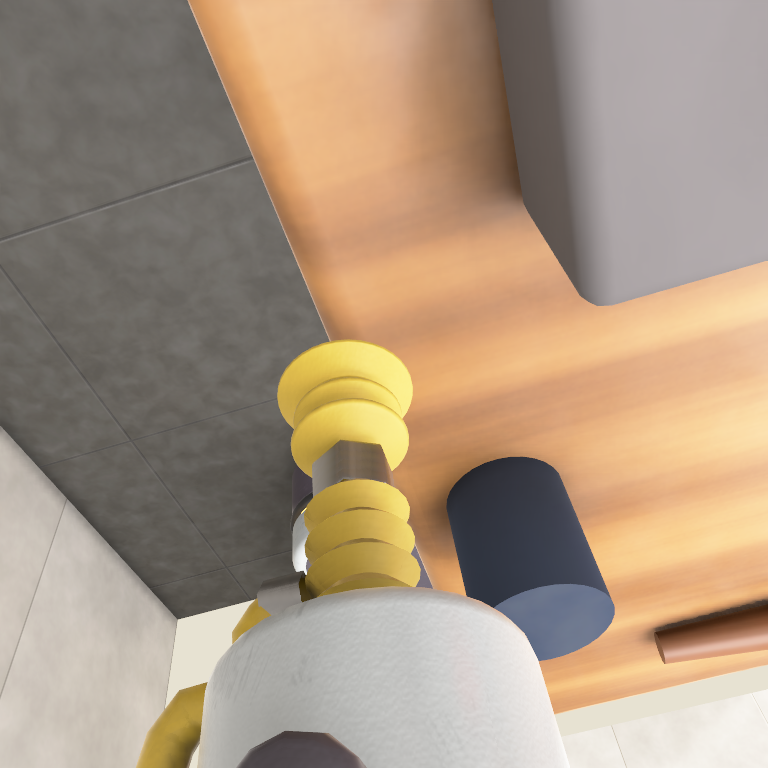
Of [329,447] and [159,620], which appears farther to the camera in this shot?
[159,620]

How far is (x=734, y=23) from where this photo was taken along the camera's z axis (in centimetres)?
9.9

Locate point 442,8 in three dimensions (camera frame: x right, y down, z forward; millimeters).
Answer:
(12, -77, 139)

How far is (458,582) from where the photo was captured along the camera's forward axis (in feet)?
0.885

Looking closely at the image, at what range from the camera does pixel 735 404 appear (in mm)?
222

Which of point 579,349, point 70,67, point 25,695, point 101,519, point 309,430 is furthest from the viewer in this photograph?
point 101,519

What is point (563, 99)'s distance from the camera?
10.7 centimetres

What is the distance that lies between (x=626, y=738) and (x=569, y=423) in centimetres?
260.6

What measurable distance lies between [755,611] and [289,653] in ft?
0.988

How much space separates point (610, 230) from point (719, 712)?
2.766 metres

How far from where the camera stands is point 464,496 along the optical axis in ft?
0.737

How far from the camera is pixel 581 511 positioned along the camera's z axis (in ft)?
0.818

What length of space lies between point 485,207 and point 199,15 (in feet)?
0.252

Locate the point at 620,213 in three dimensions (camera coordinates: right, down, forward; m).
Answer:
(0.041, -0.030, 0.117)

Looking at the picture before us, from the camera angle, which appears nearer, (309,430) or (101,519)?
(309,430)

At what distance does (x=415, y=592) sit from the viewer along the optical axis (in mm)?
70

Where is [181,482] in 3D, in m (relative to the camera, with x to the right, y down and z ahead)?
(-0.425, 0.207, 1.416)

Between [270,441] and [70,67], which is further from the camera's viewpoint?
[270,441]

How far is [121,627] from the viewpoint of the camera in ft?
4.829

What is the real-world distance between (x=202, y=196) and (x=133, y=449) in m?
0.566

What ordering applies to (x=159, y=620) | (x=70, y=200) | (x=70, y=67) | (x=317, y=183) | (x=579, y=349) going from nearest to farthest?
(x=317, y=183) < (x=579, y=349) < (x=70, y=67) < (x=70, y=200) < (x=159, y=620)

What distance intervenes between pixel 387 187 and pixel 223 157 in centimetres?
91.6

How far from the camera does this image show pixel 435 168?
161 millimetres
